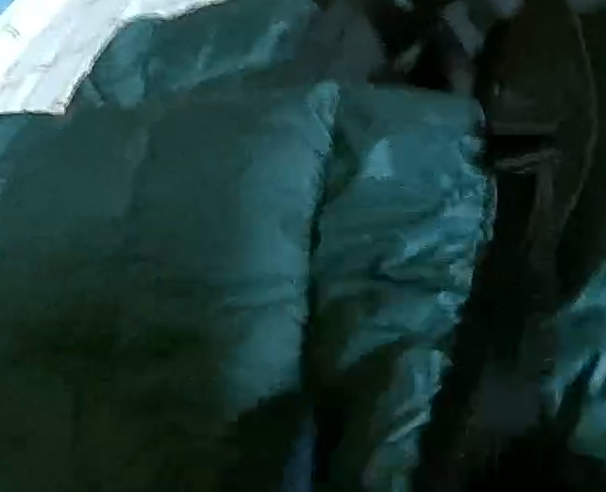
### i need the depth for pixel (112, 336)
A: 0.26 metres
B: 0.13 metres
B

### Tell which is farther away: pixel (277, 451) or pixel (292, 297).
A: pixel (277, 451)
B: pixel (292, 297)
B

### For this photo, is pixel (317, 65) or pixel (301, 157) closer to the camera?
A: pixel (301, 157)
B: pixel (317, 65)
A

### I'd like the distance from the camera to pixel (17, 360).
A: 0.08 metres
B: 0.14 metres
B

